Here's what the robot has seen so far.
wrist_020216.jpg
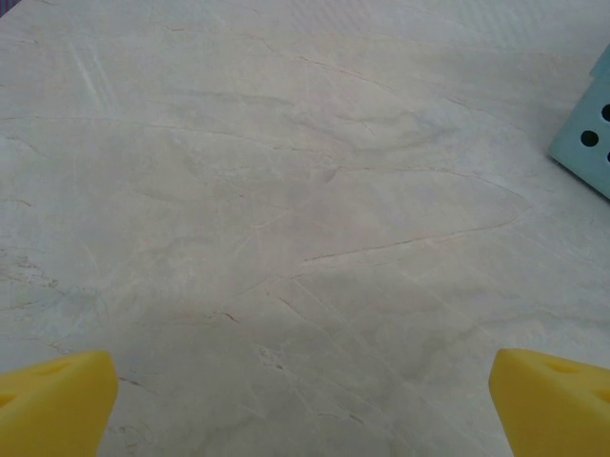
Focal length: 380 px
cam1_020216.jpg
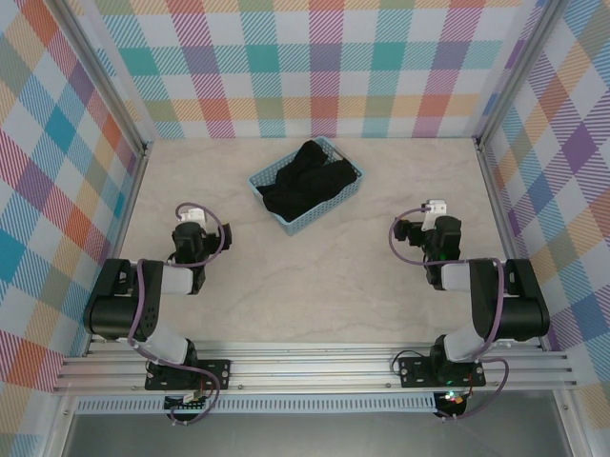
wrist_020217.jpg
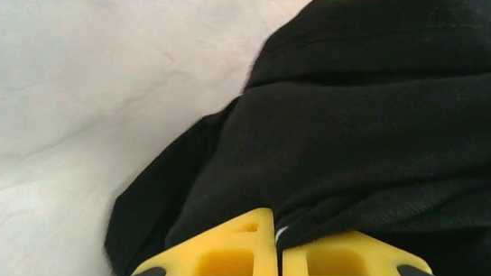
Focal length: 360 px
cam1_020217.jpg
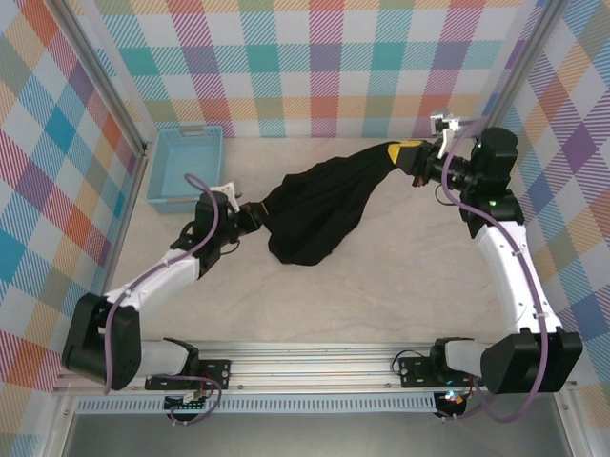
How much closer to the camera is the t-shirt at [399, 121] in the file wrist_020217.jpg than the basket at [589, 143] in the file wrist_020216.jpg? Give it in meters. 0.096 metres
